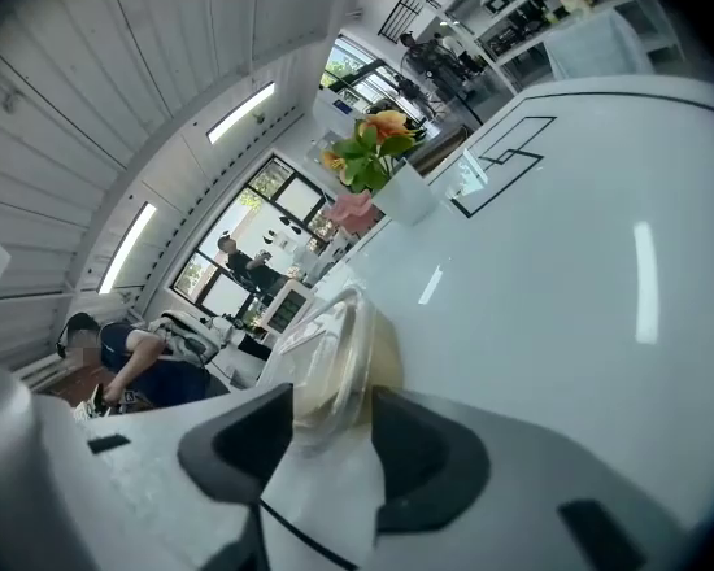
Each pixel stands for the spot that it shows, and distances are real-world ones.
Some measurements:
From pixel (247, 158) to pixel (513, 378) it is 438.4 centimeters.
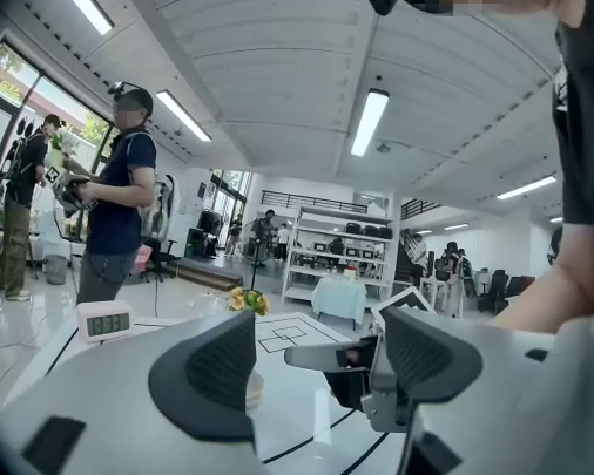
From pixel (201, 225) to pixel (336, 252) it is 346.9 centimeters.
